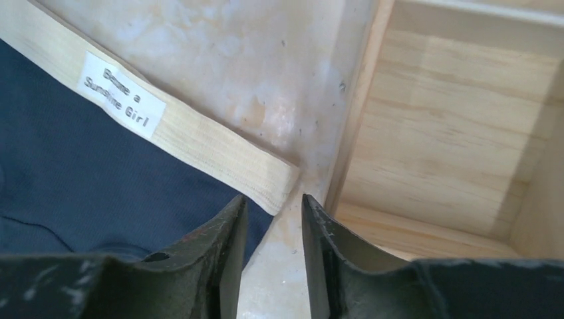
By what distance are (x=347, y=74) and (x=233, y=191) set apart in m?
0.107

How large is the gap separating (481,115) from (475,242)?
0.249 ft

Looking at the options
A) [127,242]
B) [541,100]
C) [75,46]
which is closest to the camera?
[541,100]

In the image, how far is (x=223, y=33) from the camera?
0.177 metres

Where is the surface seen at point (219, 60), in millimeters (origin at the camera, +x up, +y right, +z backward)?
(63, -39, -181)

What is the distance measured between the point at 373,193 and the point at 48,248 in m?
0.252

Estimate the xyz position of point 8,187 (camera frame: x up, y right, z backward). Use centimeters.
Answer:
(-2.0, -21.3, -22.2)

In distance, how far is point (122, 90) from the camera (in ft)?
0.614

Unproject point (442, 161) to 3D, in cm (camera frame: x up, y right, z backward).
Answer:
(0.0, 9.5, -16.9)

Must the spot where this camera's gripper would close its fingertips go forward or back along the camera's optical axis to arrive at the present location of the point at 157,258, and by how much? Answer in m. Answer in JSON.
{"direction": "back", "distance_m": 0.079}

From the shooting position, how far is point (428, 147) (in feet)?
0.554

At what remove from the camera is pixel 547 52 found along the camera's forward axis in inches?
5.76

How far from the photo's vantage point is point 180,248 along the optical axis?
0.080 meters

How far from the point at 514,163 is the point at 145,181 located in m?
0.234

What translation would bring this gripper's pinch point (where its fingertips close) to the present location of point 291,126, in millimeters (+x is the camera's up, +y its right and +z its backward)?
(43, 10, -34)

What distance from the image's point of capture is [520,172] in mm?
163

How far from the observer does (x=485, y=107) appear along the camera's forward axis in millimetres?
160

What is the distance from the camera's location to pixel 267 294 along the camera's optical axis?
0.214 metres

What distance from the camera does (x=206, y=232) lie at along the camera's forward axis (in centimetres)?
9.3

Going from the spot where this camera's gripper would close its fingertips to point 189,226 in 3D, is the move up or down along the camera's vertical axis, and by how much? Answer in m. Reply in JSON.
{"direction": "down", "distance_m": 0.027}

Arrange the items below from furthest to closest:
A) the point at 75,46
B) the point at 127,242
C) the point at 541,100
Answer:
the point at 127,242 → the point at 75,46 → the point at 541,100

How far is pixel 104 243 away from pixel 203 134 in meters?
0.121

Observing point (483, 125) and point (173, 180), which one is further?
point (173, 180)

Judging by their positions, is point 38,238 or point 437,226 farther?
point 38,238

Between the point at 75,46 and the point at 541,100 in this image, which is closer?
the point at 541,100

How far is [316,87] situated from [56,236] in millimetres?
230

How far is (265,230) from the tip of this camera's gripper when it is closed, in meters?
0.060
